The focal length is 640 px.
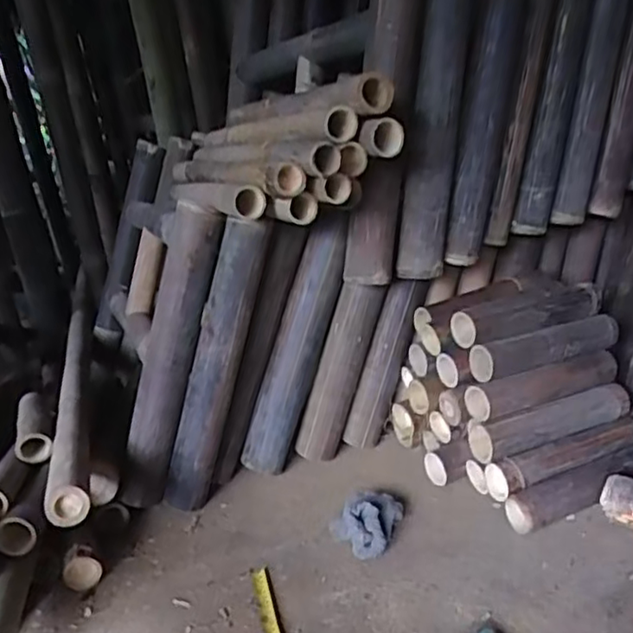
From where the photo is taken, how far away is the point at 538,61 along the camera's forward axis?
1.042 meters

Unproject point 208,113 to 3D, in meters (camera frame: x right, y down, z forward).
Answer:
(-0.298, -0.562, 1.773)

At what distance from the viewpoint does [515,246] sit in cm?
113.4

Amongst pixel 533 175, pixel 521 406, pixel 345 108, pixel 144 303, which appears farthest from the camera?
pixel 144 303

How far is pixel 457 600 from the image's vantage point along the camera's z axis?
2.640 feet

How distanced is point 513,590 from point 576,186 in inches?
26.68

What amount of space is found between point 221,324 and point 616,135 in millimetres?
740

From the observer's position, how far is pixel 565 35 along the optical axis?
37.81 inches

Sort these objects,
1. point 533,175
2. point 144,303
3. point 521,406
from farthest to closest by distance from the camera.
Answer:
point 144,303
point 533,175
point 521,406

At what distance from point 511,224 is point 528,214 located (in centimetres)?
3.2

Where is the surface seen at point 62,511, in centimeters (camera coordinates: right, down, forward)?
(-32.9, 25.3, 83.0)

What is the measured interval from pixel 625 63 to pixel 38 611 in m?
1.212

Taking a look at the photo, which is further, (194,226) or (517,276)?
(517,276)

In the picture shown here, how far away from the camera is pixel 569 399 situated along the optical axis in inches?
38.84

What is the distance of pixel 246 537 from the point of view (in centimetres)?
98.0

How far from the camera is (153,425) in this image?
101.3cm

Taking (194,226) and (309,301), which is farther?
(309,301)

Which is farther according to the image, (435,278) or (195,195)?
(195,195)

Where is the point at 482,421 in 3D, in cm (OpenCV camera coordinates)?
(24.2, 15.4, 93.6)

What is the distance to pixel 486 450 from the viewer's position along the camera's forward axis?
3.077ft

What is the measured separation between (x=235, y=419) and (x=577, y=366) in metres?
0.564

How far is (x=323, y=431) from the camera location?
112.1 centimetres

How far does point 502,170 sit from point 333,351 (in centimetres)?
40.9
